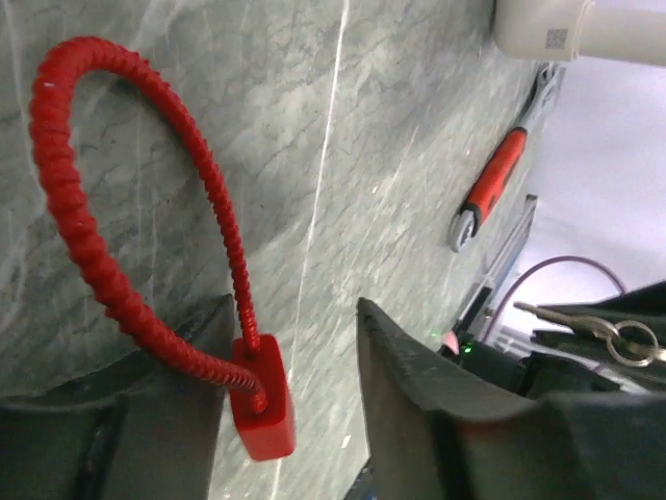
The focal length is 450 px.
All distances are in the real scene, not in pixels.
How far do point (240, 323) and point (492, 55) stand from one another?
0.820ft

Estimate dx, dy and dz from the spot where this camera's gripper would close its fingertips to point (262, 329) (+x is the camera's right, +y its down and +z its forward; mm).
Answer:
(-15, 13, 27)

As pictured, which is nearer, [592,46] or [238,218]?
[238,218]

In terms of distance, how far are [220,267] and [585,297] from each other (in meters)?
0.71

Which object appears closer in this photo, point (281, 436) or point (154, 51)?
point (154, 51)

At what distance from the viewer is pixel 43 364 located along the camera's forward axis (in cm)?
10.2

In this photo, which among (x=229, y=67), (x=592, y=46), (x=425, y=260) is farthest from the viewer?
(x=425, y=260)

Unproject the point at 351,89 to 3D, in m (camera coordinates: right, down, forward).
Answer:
(0.007, -0.062, 0.173)

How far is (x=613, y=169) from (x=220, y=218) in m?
0.59

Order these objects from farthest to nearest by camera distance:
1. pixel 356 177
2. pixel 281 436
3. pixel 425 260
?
pixel 425 260 > pixel 356 177 > pixel 281 436

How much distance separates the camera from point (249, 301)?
142 mm

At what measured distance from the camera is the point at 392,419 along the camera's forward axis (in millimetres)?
83

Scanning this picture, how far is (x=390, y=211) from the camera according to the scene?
9.56 inches

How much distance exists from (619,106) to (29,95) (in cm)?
60.8

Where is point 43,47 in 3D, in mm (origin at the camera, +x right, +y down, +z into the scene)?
(-55, -38, 82)

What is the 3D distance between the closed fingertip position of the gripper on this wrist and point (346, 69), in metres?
0.09

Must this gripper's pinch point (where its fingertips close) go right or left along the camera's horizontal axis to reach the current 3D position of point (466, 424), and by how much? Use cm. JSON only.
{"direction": "right", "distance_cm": 2.6}

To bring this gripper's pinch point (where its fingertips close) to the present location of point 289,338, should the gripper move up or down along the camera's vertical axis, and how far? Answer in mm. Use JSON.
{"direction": "down", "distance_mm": 20}

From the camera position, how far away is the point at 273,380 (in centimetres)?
14.3

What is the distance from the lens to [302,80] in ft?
0.48

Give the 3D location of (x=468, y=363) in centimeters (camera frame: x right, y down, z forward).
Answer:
(13.9, 11.6, 46.7)

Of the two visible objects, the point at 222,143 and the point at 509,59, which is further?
the point at 509,59

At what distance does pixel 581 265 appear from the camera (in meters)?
0.68

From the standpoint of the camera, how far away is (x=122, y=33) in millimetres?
93

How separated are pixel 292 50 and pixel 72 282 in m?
0.09

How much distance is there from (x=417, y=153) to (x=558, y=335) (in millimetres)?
123

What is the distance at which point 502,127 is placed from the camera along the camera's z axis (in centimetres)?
37.7
